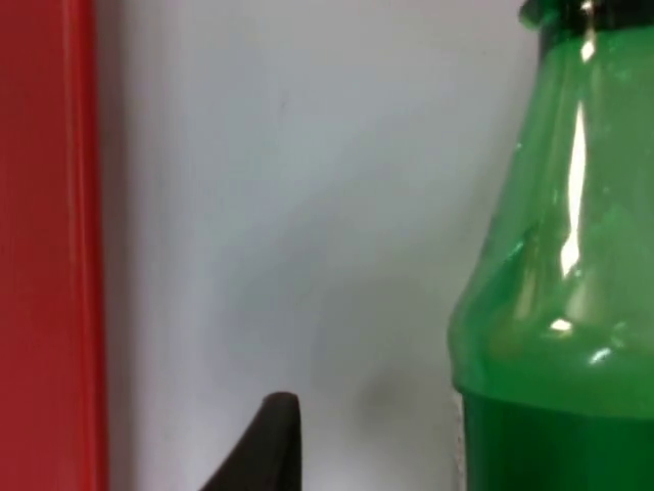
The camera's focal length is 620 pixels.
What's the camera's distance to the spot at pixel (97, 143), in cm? Approximately 13.7 cm.
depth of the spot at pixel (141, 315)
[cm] I'd estimate 14.0 cm.
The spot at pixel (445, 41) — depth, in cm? 14.1 cm from the camera.
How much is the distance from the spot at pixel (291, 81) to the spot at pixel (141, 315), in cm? Approximately 6.2 cm.
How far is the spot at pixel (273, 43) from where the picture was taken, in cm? It's 14.0 cm away.
